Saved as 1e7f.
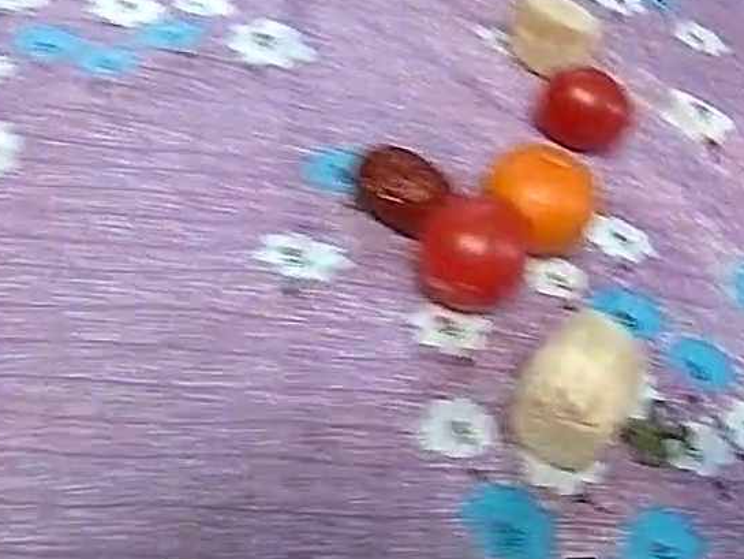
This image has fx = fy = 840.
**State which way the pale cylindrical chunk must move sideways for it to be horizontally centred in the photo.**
Left

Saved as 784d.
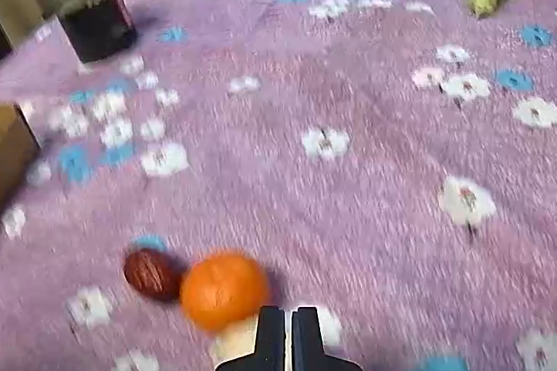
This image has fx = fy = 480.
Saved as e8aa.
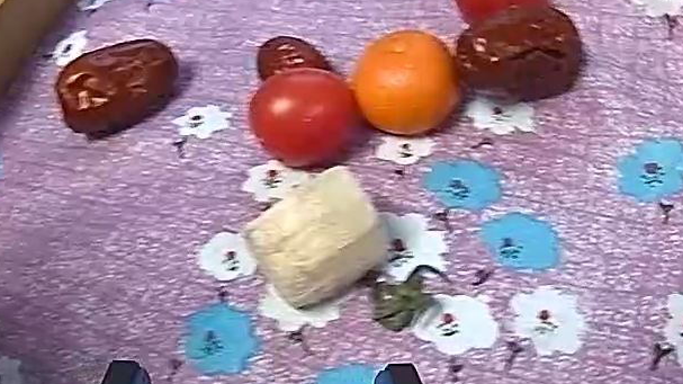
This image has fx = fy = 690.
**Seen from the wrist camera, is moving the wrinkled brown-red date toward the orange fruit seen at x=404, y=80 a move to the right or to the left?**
Right

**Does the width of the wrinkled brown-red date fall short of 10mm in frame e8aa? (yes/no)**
No

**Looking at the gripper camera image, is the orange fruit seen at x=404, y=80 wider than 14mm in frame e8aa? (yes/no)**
Yes

